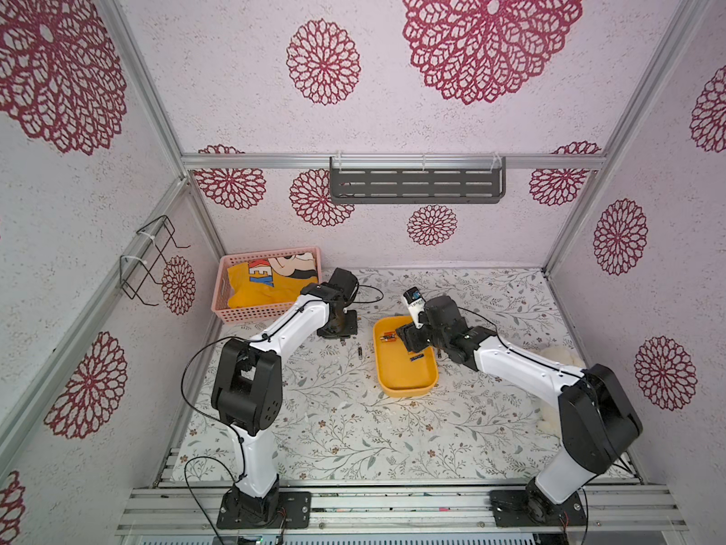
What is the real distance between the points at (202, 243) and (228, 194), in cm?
19.7
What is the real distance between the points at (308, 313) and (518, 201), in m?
0.821
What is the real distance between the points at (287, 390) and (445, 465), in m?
0.461
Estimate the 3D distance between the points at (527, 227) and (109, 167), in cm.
117.5
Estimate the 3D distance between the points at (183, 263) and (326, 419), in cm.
61.9
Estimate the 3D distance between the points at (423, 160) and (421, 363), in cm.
57.6
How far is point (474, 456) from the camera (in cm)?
83.1
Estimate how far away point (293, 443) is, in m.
0.852
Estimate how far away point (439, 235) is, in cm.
119.0
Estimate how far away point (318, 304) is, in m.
0.650
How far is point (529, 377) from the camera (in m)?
0.542
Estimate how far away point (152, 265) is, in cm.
80.2
